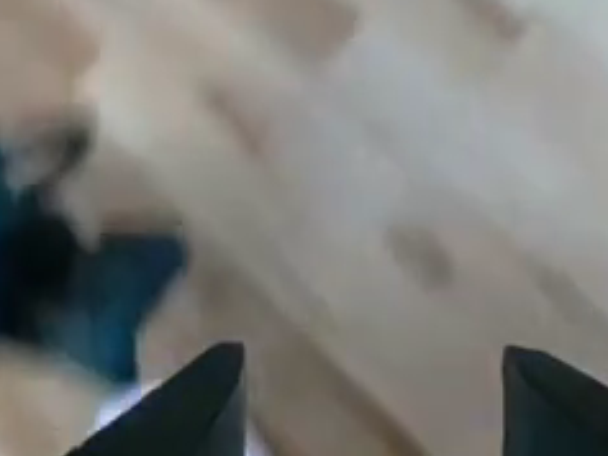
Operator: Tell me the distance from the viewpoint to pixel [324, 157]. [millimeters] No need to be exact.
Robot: 402 mm
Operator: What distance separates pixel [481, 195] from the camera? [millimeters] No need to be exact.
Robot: 379 mm
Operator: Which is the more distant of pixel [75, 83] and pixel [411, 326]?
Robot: Pixel [75, 83]
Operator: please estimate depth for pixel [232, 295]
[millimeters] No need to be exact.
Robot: 408 mm
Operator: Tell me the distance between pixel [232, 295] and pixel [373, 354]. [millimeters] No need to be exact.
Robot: 75 mm
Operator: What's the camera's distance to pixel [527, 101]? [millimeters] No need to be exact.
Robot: 377 mm
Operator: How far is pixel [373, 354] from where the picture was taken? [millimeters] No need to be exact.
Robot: 386 mm
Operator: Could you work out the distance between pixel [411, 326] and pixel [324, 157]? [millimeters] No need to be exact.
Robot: 91 mm
